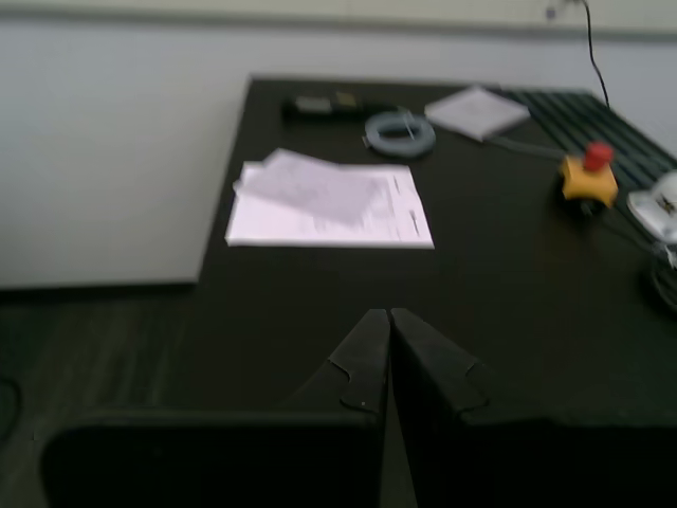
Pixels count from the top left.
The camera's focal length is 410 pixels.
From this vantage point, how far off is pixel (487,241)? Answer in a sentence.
The depth is 17.2 inches.
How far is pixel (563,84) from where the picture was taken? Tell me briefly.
Around 32.2 inches.
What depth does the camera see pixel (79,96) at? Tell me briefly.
Around 30.9 inches.
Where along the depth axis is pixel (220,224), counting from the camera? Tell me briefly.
Close to 16.8 inches.
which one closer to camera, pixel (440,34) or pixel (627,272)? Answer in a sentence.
Pixel (627,272) is closer.
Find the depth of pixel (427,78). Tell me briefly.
About 31.3 inches from the camera.
